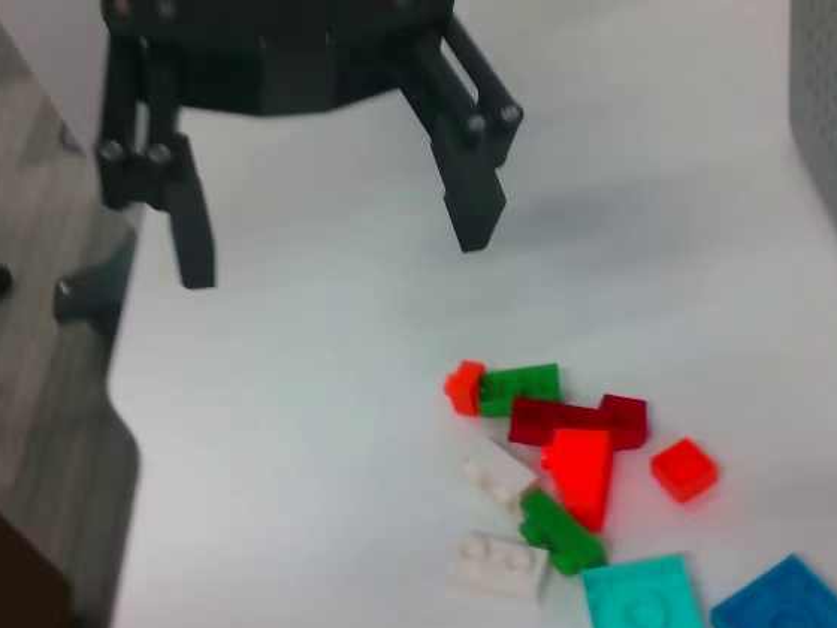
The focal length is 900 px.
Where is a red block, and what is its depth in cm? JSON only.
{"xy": [579, 455], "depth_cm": 31.2}
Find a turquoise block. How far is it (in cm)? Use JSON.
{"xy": [641, 604], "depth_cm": 27.6}
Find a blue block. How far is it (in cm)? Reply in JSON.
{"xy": [788, 627], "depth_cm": 26.1}
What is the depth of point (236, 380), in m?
0.399
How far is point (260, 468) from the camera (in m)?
0.362
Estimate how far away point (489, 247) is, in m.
0.416
